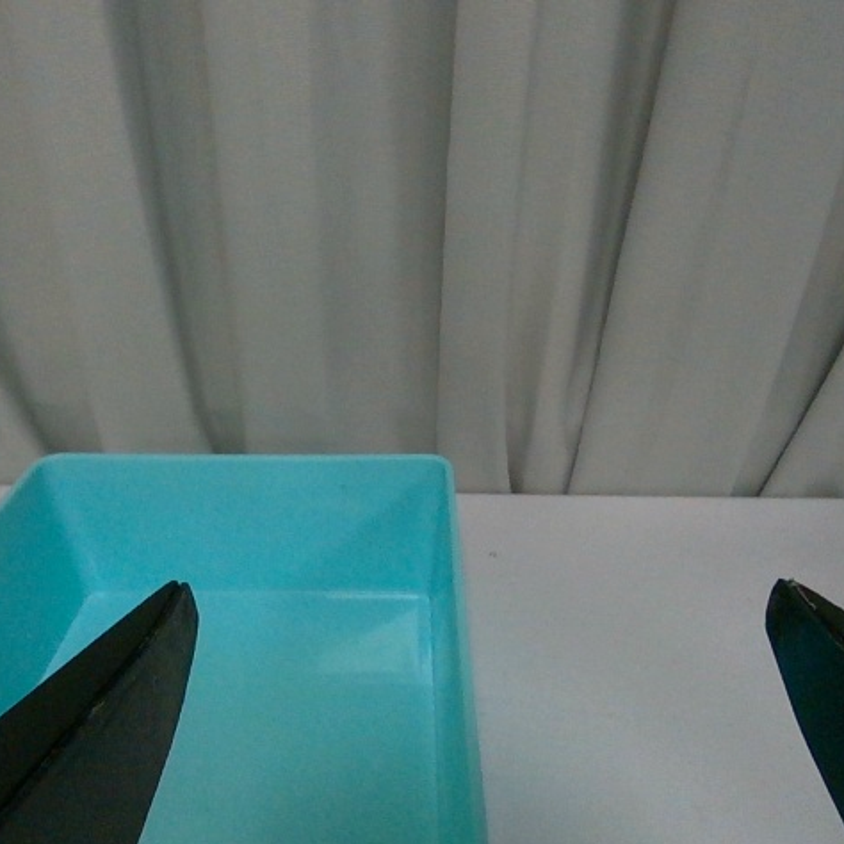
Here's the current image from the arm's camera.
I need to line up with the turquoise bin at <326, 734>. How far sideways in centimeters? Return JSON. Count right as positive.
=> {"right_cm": -5.0}
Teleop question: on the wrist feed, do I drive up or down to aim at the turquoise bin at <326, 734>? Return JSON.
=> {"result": "down"}
